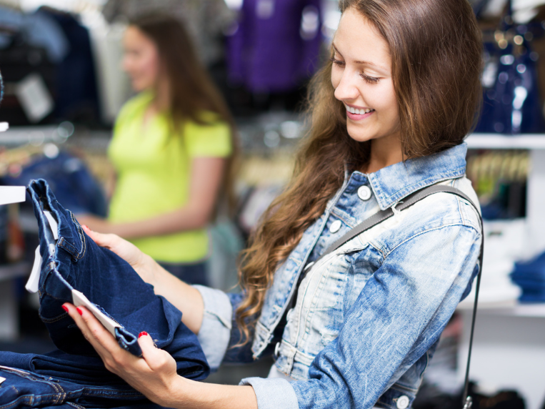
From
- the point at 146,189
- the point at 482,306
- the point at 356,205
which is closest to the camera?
the point at 356,205

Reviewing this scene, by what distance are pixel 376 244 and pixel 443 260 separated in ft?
0.39

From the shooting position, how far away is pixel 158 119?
118 inches

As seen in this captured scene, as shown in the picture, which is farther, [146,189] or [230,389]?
[146,189]

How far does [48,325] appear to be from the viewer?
1247 millimetres

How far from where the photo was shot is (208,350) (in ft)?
5.14

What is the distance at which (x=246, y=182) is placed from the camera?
440 cm

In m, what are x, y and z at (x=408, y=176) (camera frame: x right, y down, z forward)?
(0.23, -0.05, 1.39)

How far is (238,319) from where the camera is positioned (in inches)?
62.9

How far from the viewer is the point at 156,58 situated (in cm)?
306

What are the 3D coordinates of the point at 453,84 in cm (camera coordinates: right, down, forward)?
(29, -19, 135)

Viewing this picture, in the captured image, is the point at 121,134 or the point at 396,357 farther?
the point at 121,134

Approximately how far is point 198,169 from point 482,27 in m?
1.07

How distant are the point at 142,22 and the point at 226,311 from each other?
1.77 metres

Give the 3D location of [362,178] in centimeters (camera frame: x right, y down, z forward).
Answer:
(16, -5, 145)

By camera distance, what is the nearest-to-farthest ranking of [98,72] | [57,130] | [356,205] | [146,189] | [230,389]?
[230,389] < [356,205] < [146,189] < [57,130] < [98,72]

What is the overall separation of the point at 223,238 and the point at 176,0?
1.95 metres

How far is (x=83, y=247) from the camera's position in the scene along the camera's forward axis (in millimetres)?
1249

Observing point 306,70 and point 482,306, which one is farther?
point 306,70

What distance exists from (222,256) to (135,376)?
322 cm

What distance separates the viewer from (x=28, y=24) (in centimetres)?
499

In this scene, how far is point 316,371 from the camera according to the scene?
4.14 feet

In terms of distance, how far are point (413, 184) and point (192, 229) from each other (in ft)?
5.33
